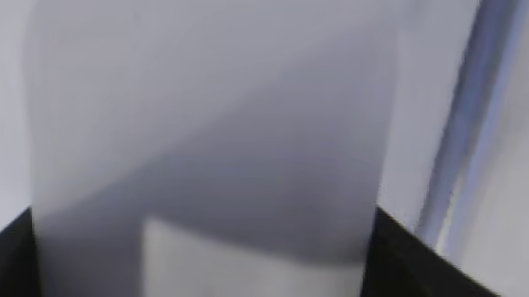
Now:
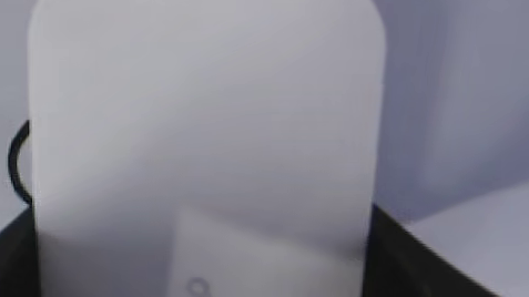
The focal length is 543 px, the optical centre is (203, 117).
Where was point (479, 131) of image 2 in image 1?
out of view
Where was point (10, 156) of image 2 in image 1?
out of view
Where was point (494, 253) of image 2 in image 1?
out of view
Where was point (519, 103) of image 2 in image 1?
out of view
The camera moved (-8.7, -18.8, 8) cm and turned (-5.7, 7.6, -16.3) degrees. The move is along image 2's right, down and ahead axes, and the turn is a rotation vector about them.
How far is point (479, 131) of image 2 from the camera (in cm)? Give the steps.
In image 1: out of view, so can't triangulate
Estimated depth: about 12.6 cm
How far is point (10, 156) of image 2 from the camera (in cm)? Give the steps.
In image 1: out of view, so can't triangulate
Estimated depth: about 14.0 cm
